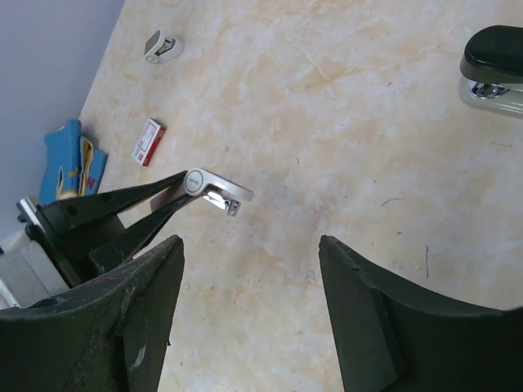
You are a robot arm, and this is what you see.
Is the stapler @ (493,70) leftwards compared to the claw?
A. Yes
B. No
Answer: B
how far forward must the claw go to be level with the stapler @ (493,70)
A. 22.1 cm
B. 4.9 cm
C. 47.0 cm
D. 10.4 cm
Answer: D
